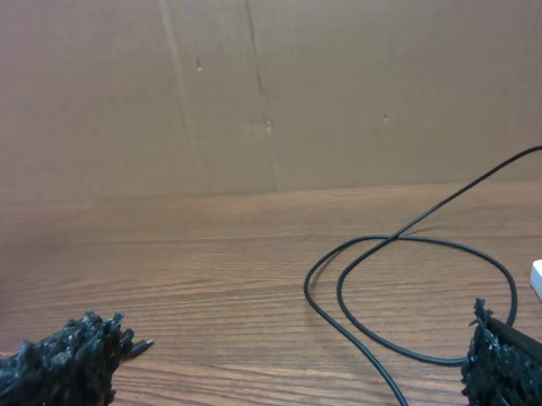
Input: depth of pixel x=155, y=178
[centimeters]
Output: 71.6
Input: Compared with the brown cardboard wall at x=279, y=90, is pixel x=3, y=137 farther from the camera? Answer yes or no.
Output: Yes.
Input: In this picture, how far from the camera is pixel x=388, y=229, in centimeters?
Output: 48.2
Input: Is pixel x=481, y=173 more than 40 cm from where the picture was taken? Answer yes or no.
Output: Yes.
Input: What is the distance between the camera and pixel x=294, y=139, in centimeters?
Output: 61.8
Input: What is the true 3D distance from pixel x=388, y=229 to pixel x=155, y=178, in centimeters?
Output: 45.2
